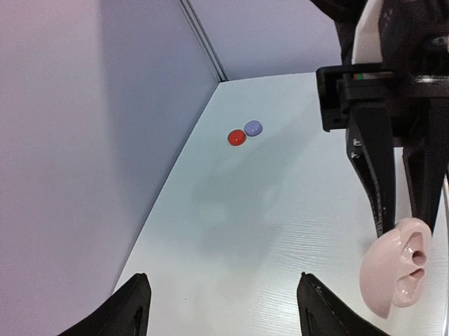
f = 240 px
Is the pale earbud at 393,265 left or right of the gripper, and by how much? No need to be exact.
Estimate: 8 centimeters to the right.
